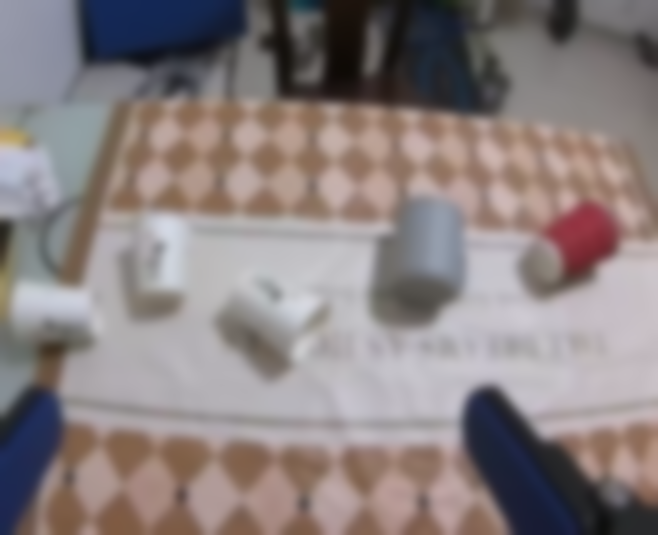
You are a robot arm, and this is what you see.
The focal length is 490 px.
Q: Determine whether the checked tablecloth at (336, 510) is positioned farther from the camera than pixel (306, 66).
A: No
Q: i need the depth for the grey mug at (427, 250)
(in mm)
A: 521
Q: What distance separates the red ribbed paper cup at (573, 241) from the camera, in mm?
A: 566
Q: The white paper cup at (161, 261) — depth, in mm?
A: 498
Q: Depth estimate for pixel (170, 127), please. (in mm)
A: 673
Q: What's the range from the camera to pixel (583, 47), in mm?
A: 2357
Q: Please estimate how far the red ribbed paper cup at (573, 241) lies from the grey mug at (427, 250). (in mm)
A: 213
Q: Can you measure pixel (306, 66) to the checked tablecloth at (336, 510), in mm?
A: 1623
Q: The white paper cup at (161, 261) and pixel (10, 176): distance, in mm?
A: 313
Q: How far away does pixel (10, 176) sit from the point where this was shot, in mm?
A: 579
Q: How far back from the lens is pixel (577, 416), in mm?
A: 524
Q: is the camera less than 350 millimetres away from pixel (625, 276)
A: No
